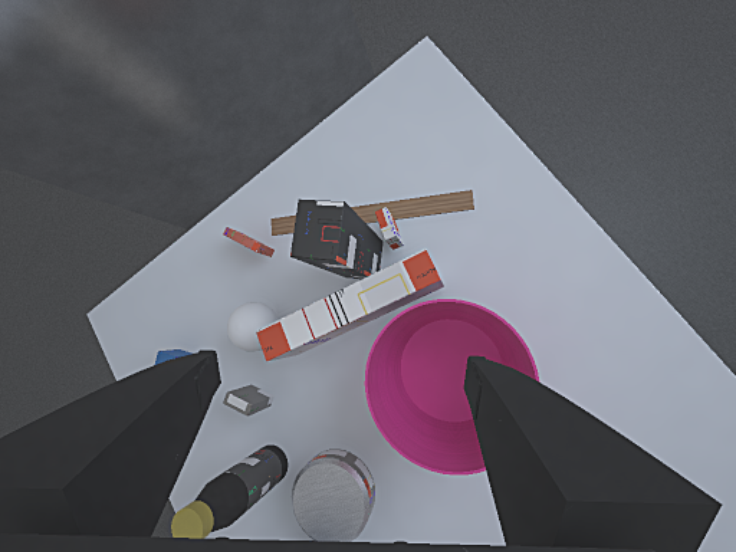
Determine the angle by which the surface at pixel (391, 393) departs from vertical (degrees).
Approximately 12°

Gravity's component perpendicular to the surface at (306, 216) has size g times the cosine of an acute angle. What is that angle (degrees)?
Approximately 0°

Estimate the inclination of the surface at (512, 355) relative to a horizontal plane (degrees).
Approximately 79°

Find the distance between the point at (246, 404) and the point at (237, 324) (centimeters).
Approximately 9 cm

